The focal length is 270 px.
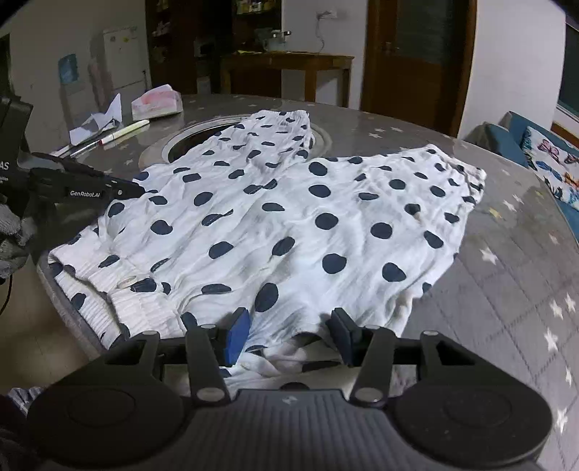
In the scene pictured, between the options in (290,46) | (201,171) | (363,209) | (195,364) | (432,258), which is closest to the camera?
(195,364)

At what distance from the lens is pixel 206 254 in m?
0.204

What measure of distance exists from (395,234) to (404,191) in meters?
0.087

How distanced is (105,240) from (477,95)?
2.331 metres

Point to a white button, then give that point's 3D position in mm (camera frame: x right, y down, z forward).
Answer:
(127, 282), at (-117, 22, 168)

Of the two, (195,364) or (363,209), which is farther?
(363,209)

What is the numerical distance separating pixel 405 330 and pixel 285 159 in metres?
0.242

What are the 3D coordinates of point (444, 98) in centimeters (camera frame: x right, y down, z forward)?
(132.4, -131.1, 173.9)

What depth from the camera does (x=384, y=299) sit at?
0.176 metres

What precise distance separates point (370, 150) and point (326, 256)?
0.267 meters

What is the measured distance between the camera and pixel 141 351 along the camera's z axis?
0.074m

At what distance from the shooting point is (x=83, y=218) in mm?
257

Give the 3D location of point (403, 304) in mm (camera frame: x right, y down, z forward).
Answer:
(77, 36, 169)

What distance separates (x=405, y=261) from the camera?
204 millimetres

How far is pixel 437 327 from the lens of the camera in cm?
16.5

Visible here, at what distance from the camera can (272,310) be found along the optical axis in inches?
6.48

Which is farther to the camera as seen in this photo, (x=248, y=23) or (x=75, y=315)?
(x=248, y=23)

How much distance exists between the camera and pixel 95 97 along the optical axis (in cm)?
230.0
